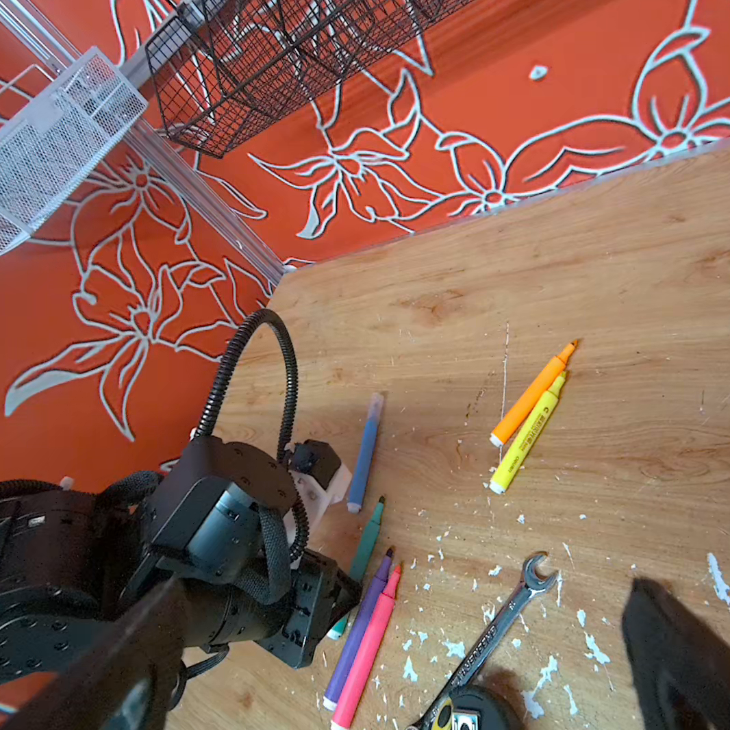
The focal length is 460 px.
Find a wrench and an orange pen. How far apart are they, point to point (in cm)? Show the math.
Wrench: at (533, 584), depth: about 35.0 cm
Orange pen: at (505, 430), depth: about 43.1 cm
Difference in the image plane: about 9.5 cm
Depth difference = 43.1 - 35.0 = 8.1 cm
Total distance = sqrt(difference in the image plane^2 + depth difference^2) = sqrt(9.5^2 + 8.1^2) = 12.5 cm
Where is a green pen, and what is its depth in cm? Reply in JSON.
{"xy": [373, 524], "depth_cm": 46.2}
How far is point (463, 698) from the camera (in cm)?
30.9
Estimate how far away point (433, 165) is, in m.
0.670
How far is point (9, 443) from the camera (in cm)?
62.2
